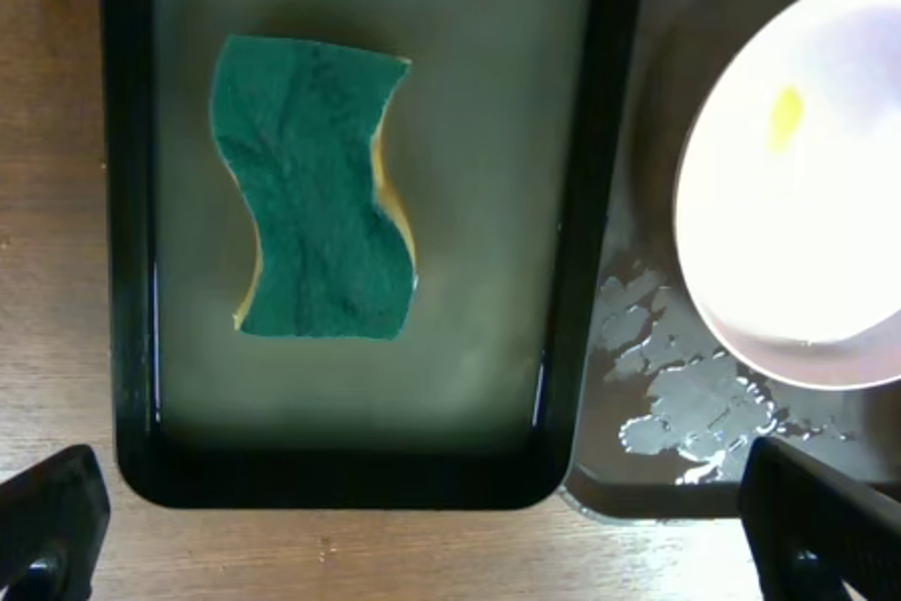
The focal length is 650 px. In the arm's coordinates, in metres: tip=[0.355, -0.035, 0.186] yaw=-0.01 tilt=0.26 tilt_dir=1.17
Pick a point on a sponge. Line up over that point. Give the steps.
Sponge: at (303, 93)
Going straight down, the gripper lands at: (382, 242)
Error right in the picture ≈ -0.029 m
Error up in the picture ≈ 0.058 m
Picture right, in the arm's axes = (cos(yaw), sin(yaw)) = (cos(-0.01), sin(-0.01)) = (1.000, -0.010)
Picture up, in the arm's axes = (-sin(yaw), cos(yaw)) = (0.010, 1.000)
Move = error right × picture right + error up × picture up = -0.029 × (1.000, -0.010) + 0.058 × (0.010, 1.000) = (-0.028, 0.058) m
Goal = tip + move = (0.355, -0.035) + (-0.028, 0.058) = (0.327, 0.023) m
Distance to move = √((-0.028)² + 0.058²) = 0.064 m
Lined up before the move (within 0.02 m)? 0.064 ≥ 0.02, so no
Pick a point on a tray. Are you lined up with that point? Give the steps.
Tray: at (415, 423)
Going straight down, the gripper lands at: (382, 242)
Error right in the picture ≈ 0.016 m
Error up in the picture ≈ -0.093 m
Picture right, in the arm's axes = (cos(yaw), sin(yaw)) = (cos(-0.01), sin(-0.01)) = (1.000, -0.010)
Picture up, in the arm's axes = (-sin(yaw), cos(yaw)) = (0.010, 1.000)
Move = error right × picture right + error up × picture up = 0.016 × (1.000, -0.010) + (-0.093) × (0.010, 1.000) = (0.015, -0.093) m
Goal = tip + move = (0.355, -0.035) + (0.015, -0.093) = (0.370, -0.128) m
Distance to move = √(0.015² + (-0.093)²) = 0.094 m
Lined up (within 0.02 m)? 0.094 ≥ 0.02, so no
